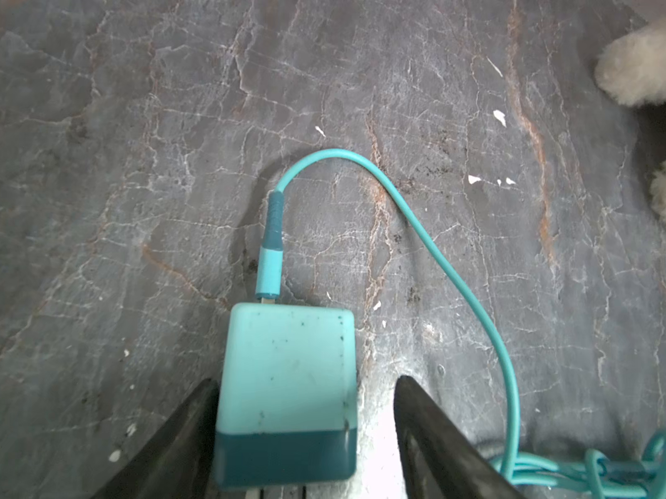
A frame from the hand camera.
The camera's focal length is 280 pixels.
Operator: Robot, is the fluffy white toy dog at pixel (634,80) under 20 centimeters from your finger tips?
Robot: no
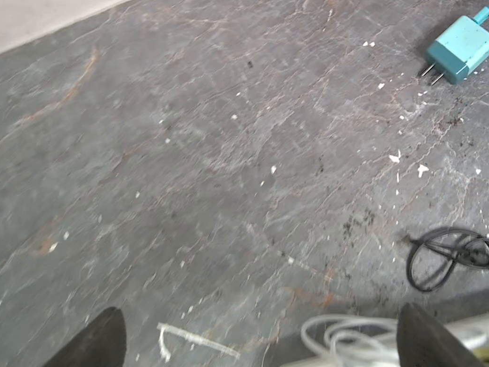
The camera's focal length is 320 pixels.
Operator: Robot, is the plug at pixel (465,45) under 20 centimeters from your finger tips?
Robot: no
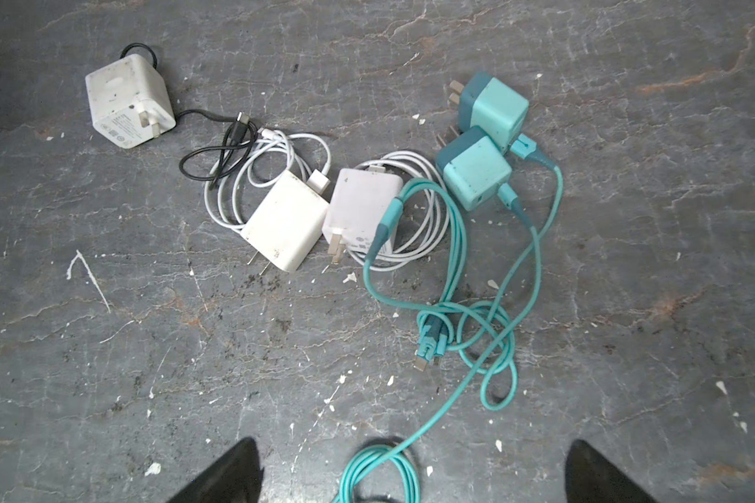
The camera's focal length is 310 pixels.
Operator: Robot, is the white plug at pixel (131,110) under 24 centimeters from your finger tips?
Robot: no
